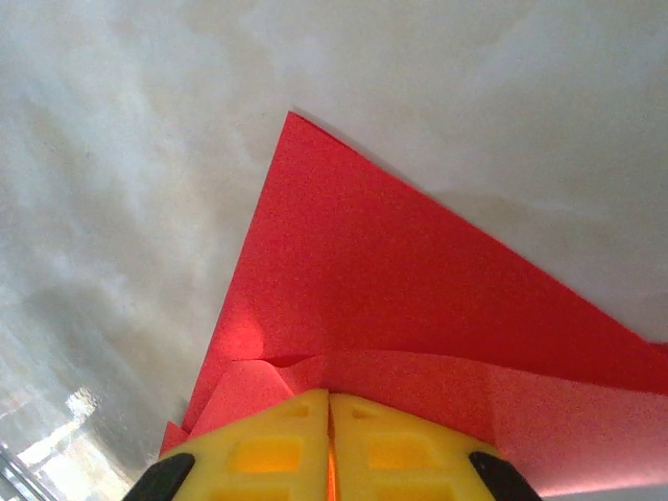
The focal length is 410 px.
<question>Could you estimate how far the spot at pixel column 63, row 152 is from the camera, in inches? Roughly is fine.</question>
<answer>Close to 4 in.</answer>
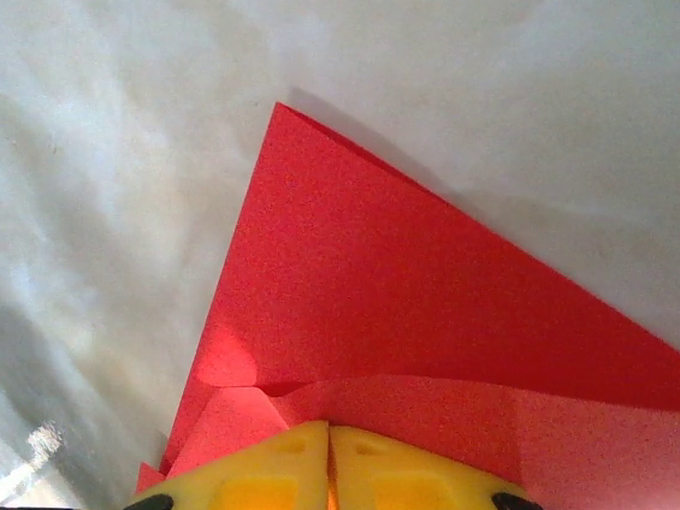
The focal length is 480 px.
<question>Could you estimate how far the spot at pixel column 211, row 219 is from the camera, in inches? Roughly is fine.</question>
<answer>Close to 3 in.</answer>
